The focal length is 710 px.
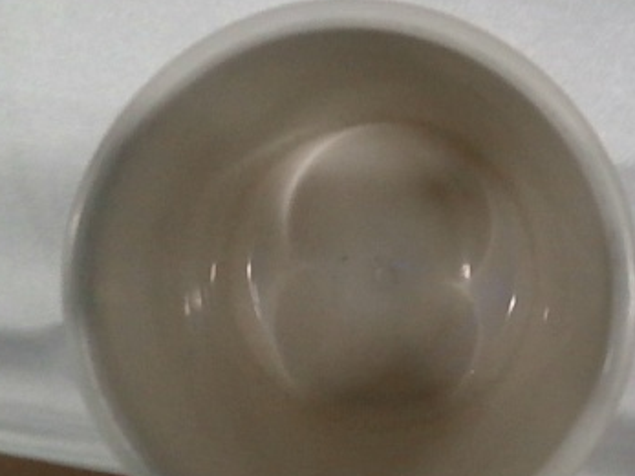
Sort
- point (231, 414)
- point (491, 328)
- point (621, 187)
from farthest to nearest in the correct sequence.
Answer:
point (621, 187), point (491, 328), point (231, 414)

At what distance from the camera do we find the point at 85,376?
129mm

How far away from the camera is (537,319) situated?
174 mm

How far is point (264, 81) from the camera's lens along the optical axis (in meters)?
0.144

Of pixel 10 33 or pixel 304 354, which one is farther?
pixel 10 33

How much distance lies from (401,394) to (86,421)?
0.450 ft

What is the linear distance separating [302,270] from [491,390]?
5.9 centimetres

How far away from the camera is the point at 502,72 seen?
0.191 metres

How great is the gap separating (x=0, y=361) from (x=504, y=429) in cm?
20.1

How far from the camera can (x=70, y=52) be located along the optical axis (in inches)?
10.76

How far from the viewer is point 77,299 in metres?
0.128

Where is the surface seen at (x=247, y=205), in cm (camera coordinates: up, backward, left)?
(0.8, -18.3, 1.7)

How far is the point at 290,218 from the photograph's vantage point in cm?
19.1

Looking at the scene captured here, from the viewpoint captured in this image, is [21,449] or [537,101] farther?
[21,449]

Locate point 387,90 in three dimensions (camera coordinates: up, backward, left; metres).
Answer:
(0.034, -0.166, -0.016)

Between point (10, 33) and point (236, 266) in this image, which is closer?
point (236, 266)

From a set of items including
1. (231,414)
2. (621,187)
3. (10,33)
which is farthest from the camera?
(10,33)

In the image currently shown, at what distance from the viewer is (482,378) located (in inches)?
7.24

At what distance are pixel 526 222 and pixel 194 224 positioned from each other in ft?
0.268

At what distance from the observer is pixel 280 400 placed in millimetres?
184

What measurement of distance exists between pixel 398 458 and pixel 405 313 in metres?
0.042

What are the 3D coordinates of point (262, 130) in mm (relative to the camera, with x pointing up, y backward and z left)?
(24, -165, 12)

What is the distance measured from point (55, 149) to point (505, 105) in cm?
16.8
